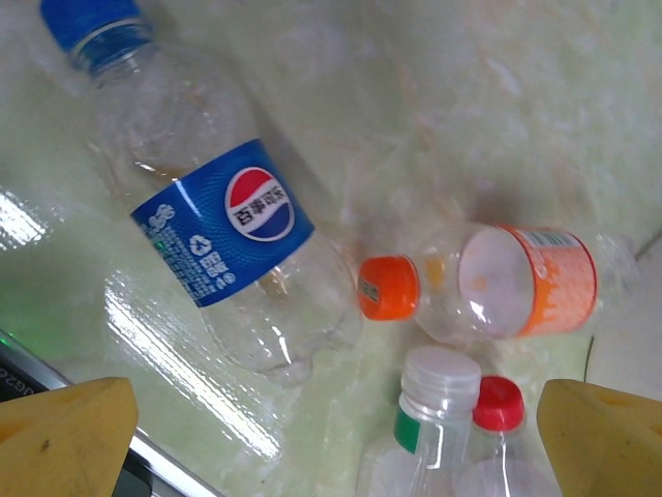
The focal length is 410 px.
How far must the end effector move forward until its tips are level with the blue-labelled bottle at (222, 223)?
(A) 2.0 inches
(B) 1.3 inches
(A) 2.0 inches

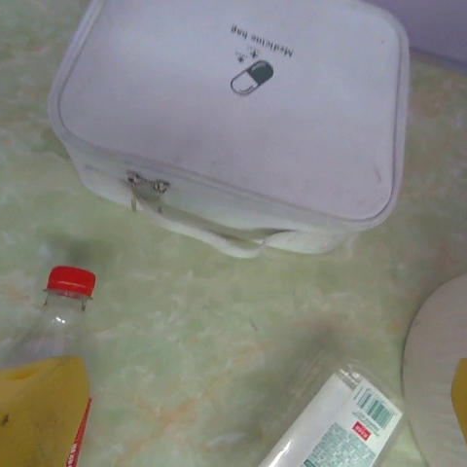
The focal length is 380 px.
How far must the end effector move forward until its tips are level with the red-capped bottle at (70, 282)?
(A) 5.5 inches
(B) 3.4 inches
(A) 5.5 inches

